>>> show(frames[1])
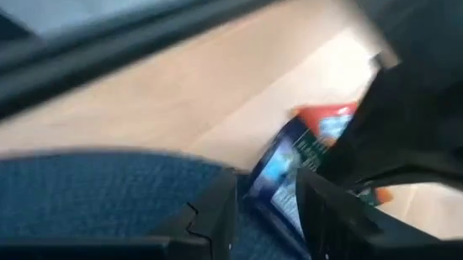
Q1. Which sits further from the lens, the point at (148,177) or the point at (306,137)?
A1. The point at (306,137).

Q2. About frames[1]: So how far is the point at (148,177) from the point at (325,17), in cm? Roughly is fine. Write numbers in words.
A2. Twenty-one centimetres.

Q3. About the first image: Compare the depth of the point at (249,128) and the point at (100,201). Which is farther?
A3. The point at (249,128).

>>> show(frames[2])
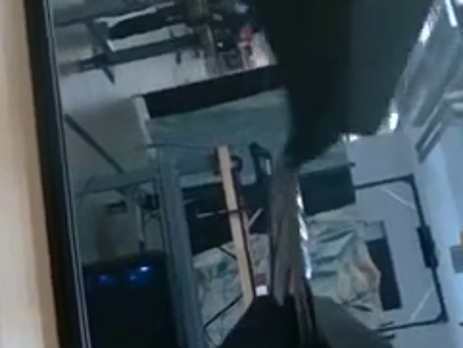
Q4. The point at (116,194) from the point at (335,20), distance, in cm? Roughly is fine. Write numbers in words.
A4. Three hundred one centimetres.

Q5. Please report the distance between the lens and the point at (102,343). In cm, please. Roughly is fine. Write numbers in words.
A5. Two hundred thirty-five centimetres.

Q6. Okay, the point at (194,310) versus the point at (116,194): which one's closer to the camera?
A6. The point at (194,310).

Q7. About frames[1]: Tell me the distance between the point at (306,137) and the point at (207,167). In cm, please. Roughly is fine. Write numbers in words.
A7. Seven centimetres.

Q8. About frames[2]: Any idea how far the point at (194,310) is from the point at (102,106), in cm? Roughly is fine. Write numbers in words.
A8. One hundred fifty-six centimetres.

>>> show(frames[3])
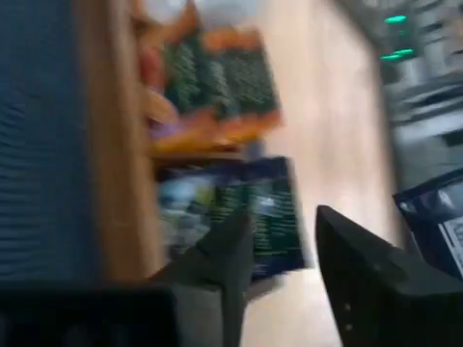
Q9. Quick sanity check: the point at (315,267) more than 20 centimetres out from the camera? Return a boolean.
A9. True

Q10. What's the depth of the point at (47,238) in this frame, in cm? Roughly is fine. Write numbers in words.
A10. Seventeen centimetres.

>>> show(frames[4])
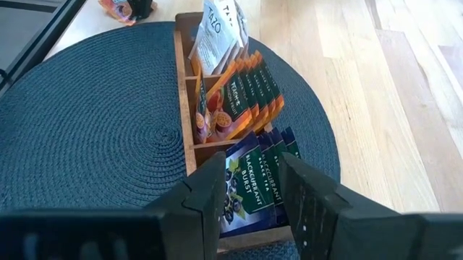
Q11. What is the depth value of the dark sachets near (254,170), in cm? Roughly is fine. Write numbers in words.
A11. Seventeen centimetres.

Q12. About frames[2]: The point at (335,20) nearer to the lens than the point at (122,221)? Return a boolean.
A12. True

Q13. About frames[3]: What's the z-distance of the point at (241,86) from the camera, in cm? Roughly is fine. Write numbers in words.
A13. Nineteen centimetres.

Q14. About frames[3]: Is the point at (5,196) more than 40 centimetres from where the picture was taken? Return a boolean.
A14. False

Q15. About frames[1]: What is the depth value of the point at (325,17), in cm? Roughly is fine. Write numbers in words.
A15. Twenty-four centimetres.

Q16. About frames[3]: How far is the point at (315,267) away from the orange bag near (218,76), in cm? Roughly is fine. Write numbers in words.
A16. Twenty-three centimetres.

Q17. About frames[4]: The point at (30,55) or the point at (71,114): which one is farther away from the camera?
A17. The point at (30,55).

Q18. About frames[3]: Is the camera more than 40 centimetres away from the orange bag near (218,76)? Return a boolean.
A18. False

